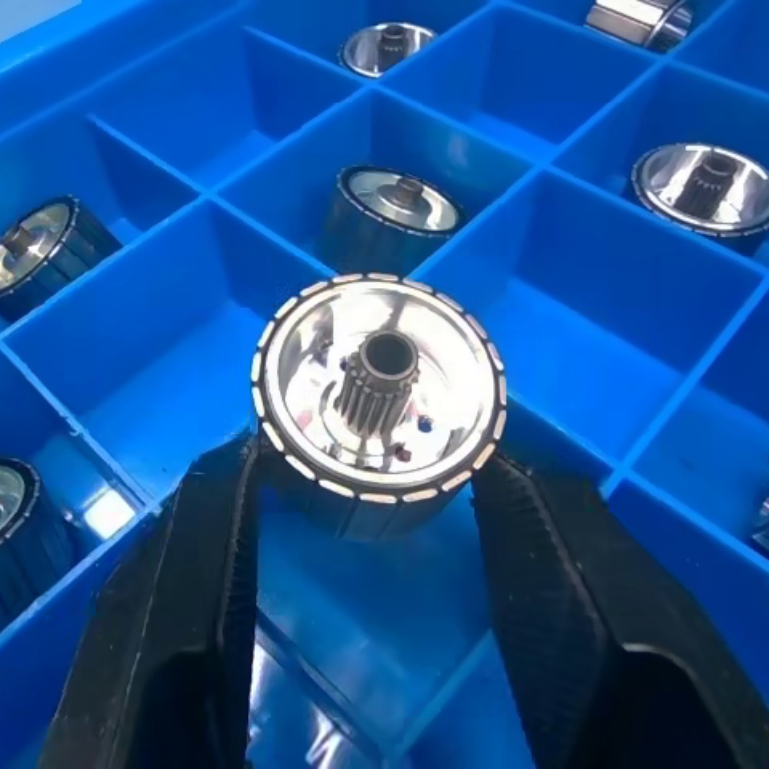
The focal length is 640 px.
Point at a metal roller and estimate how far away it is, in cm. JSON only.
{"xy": [382, 385], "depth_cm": 8.8}
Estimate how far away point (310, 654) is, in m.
0.114
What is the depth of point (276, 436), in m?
0.088
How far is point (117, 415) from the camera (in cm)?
14.7
